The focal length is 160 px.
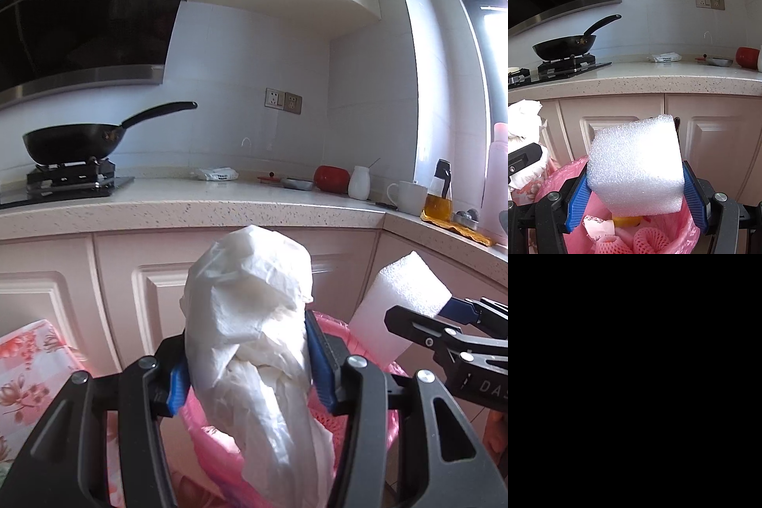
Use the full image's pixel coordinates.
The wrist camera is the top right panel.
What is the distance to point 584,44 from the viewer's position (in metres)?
0.59

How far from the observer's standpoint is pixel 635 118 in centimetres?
42.7

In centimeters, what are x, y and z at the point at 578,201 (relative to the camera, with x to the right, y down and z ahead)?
(-3.2, 4.2, 8.1)

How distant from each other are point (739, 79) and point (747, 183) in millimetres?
371

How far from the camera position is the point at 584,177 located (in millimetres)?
102

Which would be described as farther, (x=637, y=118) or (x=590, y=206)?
(x=637, y=118)

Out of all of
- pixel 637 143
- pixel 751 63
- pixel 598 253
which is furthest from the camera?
pixel 751 63

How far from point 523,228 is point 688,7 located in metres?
1.02

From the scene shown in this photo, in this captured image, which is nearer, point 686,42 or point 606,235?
point 606,235

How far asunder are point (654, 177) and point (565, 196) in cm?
5.1

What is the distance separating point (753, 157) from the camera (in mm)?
414

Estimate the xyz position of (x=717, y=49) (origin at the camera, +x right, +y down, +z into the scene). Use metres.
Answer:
(0.470, -0.439, 0.779)

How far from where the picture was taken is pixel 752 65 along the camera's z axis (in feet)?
1.77

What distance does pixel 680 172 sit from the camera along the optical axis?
3.68 inches

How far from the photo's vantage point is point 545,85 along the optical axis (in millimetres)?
393

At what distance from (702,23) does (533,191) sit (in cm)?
104.1

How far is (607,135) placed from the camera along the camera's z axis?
12.7cm
